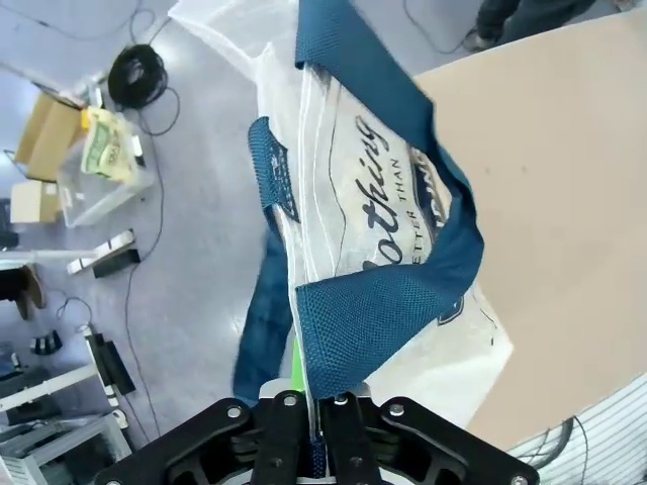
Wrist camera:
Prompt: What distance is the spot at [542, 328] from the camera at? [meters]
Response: That's 0.470 m.

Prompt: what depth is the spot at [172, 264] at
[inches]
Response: 62.2 in, roughly.

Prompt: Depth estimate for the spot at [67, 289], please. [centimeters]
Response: The depth is 175.5 cm.

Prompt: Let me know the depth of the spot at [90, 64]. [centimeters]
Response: Approximately 162.8 cm.

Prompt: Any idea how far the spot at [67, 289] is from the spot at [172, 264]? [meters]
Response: approx 0.834 m

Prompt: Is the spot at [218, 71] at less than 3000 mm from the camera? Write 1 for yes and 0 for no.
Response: 1

